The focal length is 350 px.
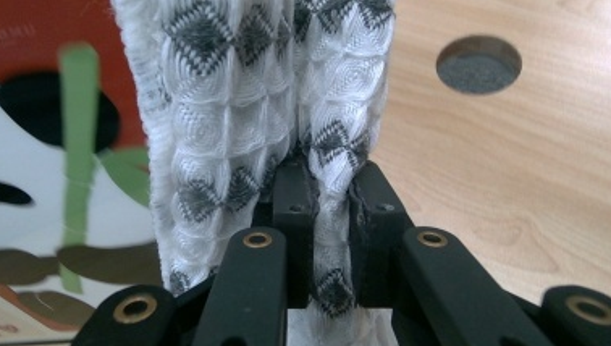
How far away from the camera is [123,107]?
93mm

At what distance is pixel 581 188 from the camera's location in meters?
0.180

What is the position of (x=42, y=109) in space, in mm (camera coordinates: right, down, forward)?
(-74, -18, 96)

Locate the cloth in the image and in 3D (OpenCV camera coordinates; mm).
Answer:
[261,110], at (-11, -15, 83)

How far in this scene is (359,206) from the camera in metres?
0.081

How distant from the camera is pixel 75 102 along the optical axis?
0.096m

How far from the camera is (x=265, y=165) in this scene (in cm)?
8.9

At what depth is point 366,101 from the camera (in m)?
0.082

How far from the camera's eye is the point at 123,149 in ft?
0.355

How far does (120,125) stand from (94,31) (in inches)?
1.29

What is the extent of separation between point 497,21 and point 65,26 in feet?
0.826

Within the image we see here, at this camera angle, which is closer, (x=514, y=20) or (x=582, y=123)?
(x=582, y=123)

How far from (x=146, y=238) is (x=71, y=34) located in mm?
82

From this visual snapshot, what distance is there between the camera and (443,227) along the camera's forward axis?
7.43 inches

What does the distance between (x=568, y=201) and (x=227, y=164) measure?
7.07 inches

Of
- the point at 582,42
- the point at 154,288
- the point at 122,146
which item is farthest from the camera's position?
the point at 582,42

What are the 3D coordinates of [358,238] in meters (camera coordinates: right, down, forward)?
(0.012, 0.015, 0.082)

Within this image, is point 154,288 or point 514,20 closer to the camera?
point 154,288
